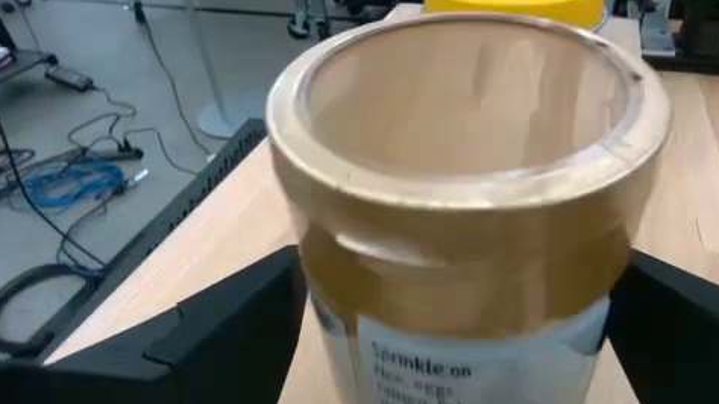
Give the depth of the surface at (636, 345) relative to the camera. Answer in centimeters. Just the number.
8.5
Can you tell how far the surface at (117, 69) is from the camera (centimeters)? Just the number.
269.7
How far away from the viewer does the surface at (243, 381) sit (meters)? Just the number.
0.076
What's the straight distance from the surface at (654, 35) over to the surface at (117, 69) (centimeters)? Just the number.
270.6
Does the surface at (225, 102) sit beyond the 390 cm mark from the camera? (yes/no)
no
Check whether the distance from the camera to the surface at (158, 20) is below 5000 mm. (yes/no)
yes
